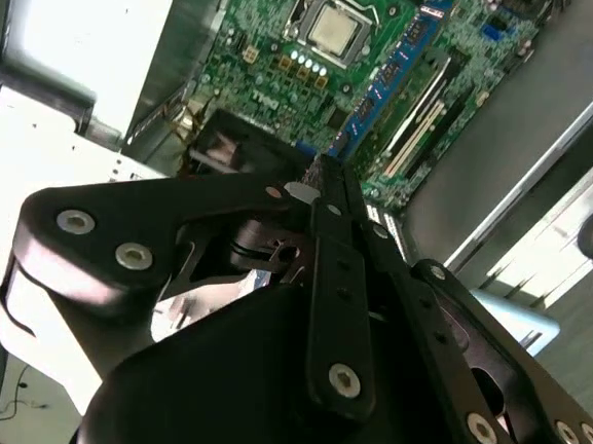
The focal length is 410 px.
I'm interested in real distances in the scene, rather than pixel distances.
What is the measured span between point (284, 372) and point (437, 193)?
1.111ft

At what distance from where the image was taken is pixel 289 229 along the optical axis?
0.121 m

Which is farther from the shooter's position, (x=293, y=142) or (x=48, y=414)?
(x=48, y=414)

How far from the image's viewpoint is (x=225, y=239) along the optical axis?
0.110 metres

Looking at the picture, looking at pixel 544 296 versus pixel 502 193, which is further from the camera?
pixel 544 296

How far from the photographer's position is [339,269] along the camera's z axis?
0.094m

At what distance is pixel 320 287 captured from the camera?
0.085m

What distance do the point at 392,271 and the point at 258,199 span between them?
0.136ft

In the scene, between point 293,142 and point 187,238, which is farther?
point 293,142

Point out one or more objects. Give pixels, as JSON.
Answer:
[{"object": "stick", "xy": [392, 75]}]

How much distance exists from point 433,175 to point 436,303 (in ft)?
1.087

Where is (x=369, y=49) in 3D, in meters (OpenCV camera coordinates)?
(0.064, -0.152, 0.353)

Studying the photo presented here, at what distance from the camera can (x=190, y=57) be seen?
0.338 metres

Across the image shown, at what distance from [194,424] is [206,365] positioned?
0.010 meters

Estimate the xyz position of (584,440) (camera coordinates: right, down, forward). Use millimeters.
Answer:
(60, 46, 84)

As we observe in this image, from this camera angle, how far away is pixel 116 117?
0.821 ft

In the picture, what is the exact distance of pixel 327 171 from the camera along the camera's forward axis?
152mm

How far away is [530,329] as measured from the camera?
0.510 meters
